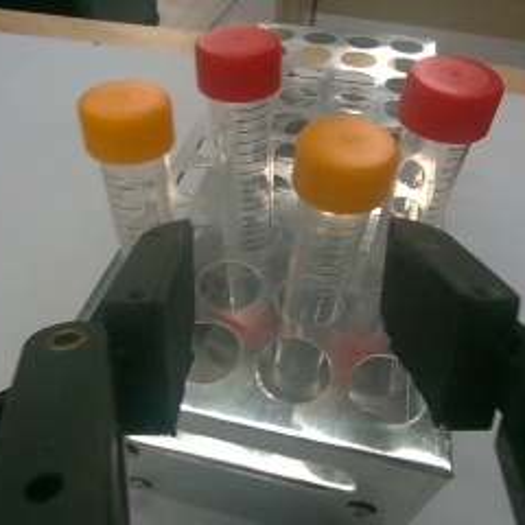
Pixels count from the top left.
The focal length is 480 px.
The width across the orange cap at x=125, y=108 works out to 19 millimeters.
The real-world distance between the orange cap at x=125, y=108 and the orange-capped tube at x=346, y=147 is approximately 48 millimeters.
